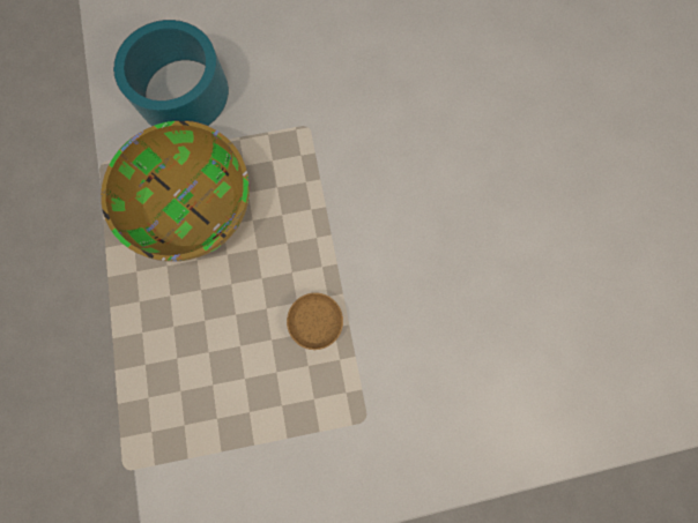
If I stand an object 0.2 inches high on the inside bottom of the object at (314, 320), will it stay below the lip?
Yep.
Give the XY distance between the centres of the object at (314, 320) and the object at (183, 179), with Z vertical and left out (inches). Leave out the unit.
6.6
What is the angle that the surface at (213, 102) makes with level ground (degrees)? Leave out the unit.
90
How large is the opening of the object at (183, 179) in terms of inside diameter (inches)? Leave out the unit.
4.8
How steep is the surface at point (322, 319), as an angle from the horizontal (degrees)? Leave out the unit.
0
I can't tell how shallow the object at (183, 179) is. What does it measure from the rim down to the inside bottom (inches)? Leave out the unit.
1.5
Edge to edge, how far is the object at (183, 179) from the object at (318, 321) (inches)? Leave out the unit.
3.2
